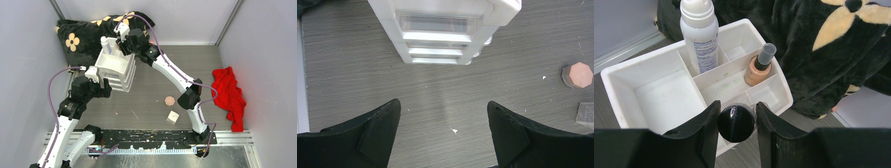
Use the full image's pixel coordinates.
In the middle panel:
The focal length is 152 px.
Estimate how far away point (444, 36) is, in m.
0.236
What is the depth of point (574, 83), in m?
0.382
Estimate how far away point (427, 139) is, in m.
0.356
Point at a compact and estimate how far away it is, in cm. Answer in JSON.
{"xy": [579, 75], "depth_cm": 38.5}
